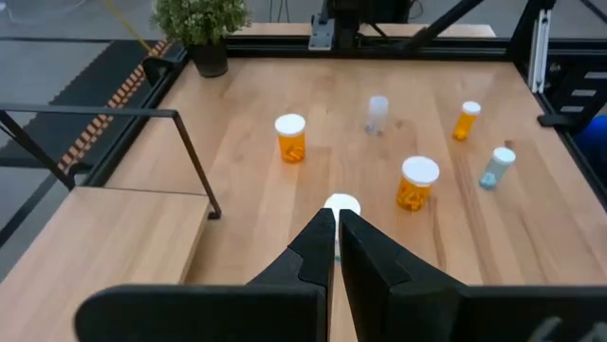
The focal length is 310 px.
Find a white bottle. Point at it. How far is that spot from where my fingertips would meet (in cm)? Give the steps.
Where the fingertips would meet: pixel (334, 228), depth ≈ 11.0 cm
White bottle: pixel (377, 103), depth ≈ 48.3 cm
Ahead = object depth − fingertip depth = 48.3 − 11.0 = 37.3 cm
Right of the fingertips ≈ 10.3 cm
Down from the fingertips ≈ -13.1 cm
Total distance = √(ahead² + right² + down²) = √(37.3² + 10.3² + (-13.1)²) = 40.9 cm
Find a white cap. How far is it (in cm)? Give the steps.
Location: (420, 167)
Opposite edges: (402, 171), (439, 171)
Size in pixels = 439 − 402 = 37 px
Actual size ≈ 4.5 cm
Depth = focal length × actual size / size in pixels = 310 × 4.5 / 37 = 37.7 cm
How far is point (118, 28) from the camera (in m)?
2.794
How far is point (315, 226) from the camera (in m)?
0.091
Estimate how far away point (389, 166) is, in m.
0.475
